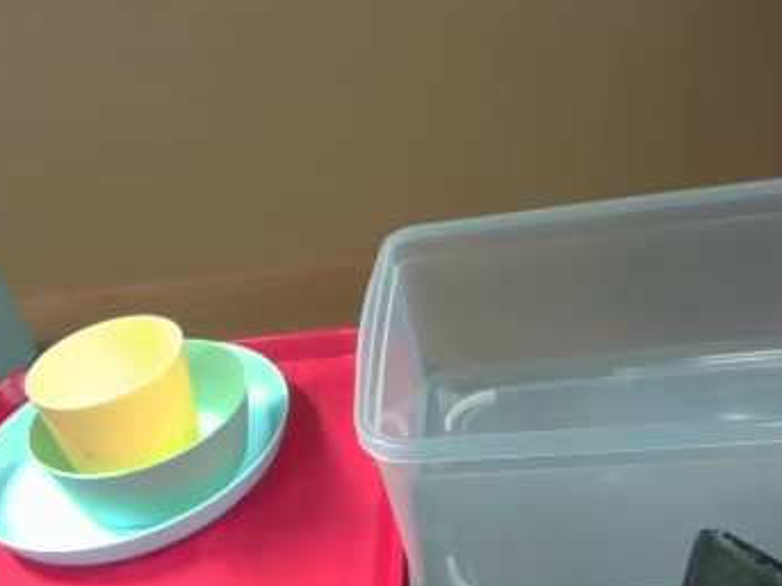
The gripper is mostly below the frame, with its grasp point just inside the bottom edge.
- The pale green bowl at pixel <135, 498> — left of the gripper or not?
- Yes.
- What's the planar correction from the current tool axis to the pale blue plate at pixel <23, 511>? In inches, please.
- 6.5 in left and 8.0 in down.
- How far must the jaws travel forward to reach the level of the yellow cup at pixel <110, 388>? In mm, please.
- 226 mm.
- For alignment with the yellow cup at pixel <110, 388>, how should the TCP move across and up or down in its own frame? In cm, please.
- 10.4 cm left and 11.6 cm down.
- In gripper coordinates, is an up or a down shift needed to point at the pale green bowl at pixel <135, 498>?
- Down.
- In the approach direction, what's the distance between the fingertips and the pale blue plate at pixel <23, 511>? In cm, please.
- 24.0 cm.
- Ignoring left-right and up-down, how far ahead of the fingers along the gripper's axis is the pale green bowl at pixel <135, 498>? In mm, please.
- 202 mm.
